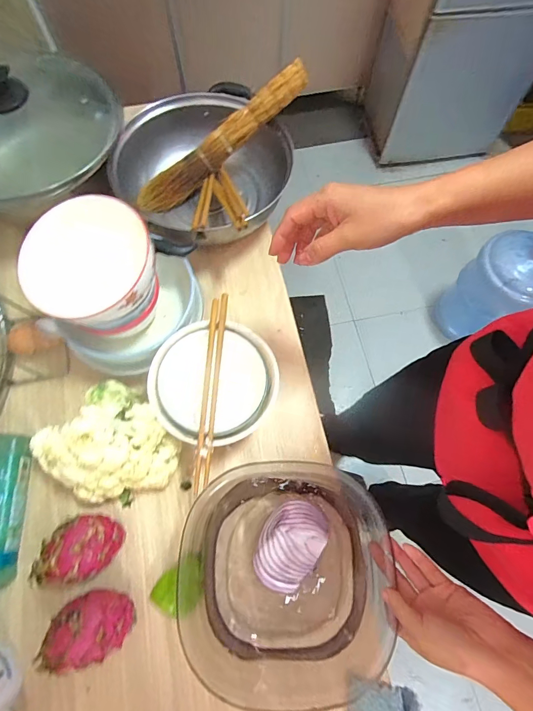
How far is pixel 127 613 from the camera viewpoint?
38.9 cm

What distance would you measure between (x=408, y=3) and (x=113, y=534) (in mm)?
1874

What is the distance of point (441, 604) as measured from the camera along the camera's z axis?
1.109 ft

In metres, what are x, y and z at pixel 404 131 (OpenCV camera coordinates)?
(0.532, -0.864, 1.443)

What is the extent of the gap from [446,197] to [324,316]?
108.0 cm

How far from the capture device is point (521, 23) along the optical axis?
1112 mm

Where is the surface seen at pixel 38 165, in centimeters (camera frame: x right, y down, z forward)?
(-36.3, -30.3, 59.5)

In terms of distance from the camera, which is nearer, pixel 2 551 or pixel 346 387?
pixel 2 551

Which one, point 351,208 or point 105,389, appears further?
point 105,389

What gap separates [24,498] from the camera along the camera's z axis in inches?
17.50

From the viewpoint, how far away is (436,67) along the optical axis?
122.4 centimetres

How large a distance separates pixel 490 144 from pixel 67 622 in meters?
2.045

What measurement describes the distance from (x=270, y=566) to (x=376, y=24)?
6.287ft

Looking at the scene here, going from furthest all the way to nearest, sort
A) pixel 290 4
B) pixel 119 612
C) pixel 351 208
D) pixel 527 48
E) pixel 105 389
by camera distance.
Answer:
pixel 290 4, pixel 527 48, pixel 105 389, pixel 119 612, pixel 351 208

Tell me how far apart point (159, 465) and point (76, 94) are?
1.882 feet

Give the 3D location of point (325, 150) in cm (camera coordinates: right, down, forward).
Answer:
(24.1, -84.0, 153.1)

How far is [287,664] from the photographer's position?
1.255 feet

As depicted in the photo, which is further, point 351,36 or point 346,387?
point 351,36

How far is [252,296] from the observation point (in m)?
0.587

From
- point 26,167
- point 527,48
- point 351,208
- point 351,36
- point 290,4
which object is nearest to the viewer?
point 351,208

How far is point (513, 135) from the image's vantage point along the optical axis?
1.562m

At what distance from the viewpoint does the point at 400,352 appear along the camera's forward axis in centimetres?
134.7

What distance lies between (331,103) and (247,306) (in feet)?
4.671
